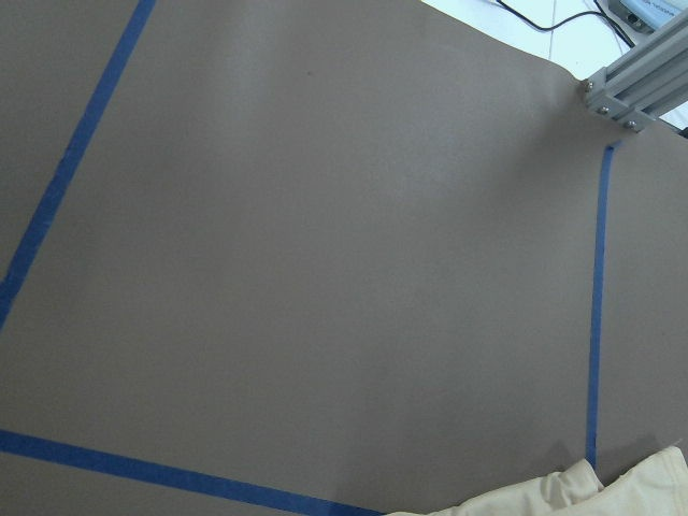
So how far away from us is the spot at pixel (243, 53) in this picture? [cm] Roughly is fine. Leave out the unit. 36
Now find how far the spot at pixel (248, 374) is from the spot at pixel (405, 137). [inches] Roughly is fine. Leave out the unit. 8
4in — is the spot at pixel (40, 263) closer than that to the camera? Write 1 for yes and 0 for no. 0
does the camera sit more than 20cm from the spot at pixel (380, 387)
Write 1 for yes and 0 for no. 1
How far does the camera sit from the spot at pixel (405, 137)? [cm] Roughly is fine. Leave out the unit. 39
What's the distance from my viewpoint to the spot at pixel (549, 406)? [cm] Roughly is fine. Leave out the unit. 37
